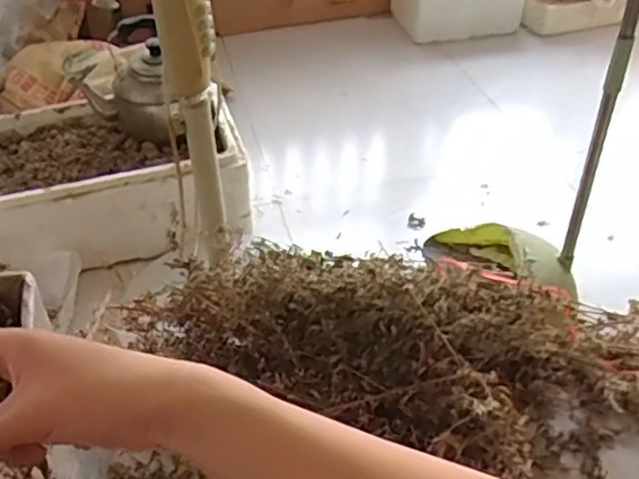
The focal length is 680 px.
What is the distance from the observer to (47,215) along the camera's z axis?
1.14 m

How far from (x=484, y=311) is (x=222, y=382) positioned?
26.59 inches

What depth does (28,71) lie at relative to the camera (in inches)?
58.27

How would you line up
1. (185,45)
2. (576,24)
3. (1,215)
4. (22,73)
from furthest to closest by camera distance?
(576,24) > (22,73) > (1,215) > (185,45)

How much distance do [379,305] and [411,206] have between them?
653mm

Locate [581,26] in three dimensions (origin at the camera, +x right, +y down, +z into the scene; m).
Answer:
(0.792, -0.646, 2.099)

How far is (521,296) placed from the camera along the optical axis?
0.98 m

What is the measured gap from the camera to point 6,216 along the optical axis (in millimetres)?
1123

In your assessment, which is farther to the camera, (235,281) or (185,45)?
(235,281)

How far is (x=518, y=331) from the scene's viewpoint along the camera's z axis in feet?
3.20

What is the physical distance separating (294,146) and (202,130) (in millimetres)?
1086

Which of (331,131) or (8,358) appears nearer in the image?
(8,358)

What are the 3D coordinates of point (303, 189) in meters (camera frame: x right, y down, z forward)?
(-0.052, -0.154, 2.060)

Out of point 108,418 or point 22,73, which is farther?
point 22,73

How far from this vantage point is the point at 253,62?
1831 mm

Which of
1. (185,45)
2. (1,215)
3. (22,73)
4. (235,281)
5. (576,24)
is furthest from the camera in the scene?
(576,24)

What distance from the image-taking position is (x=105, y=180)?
1.16 m

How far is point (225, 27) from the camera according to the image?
214.4 centimetres

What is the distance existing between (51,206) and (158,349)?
329mm

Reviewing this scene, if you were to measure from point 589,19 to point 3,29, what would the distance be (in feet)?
5.45

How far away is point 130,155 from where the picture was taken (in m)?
1.29

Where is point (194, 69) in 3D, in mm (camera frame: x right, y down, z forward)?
(-155, -211, 823)

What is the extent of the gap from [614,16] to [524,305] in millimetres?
1483
